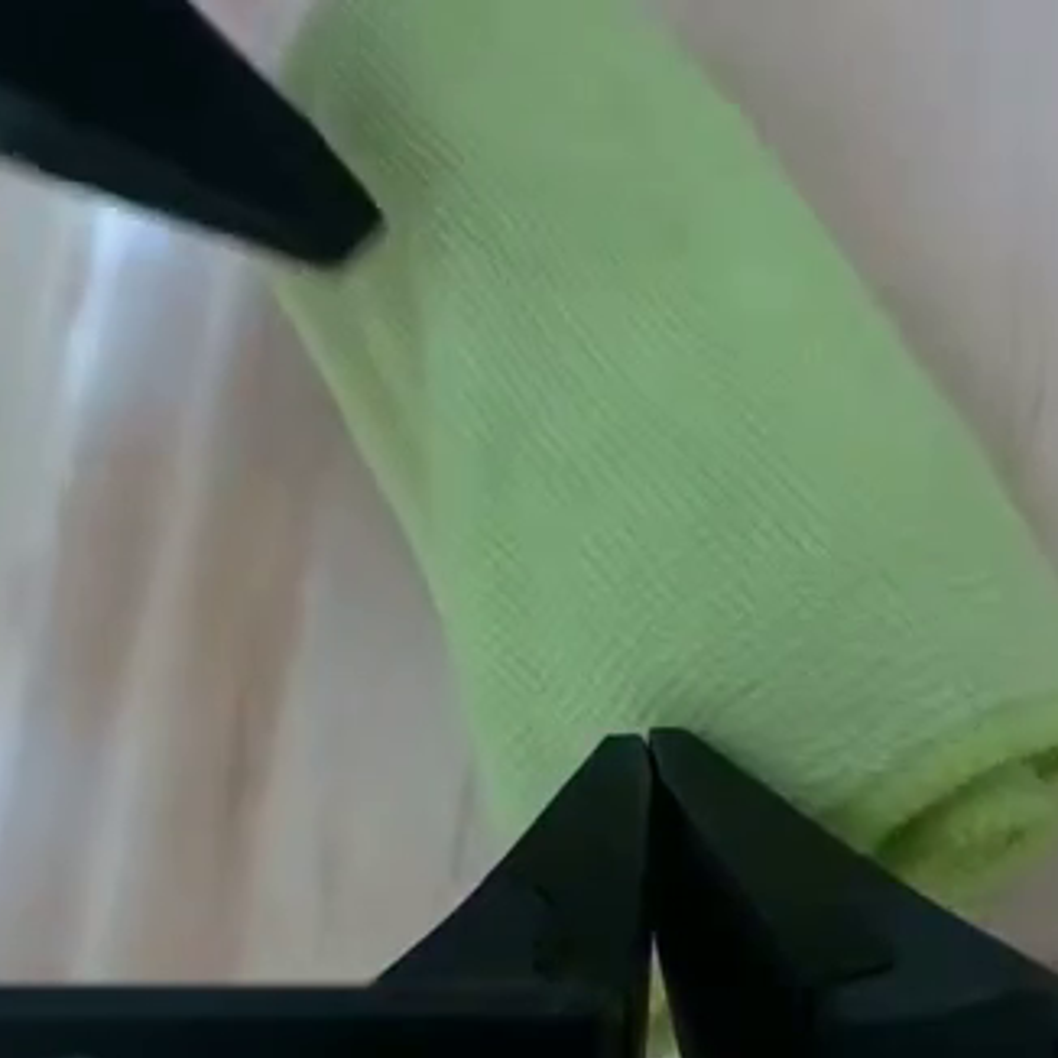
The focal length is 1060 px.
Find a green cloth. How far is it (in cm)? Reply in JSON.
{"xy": [731, 563], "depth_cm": 11.2}
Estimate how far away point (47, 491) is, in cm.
25.8
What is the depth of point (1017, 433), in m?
0.138
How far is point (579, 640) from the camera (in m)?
0.119
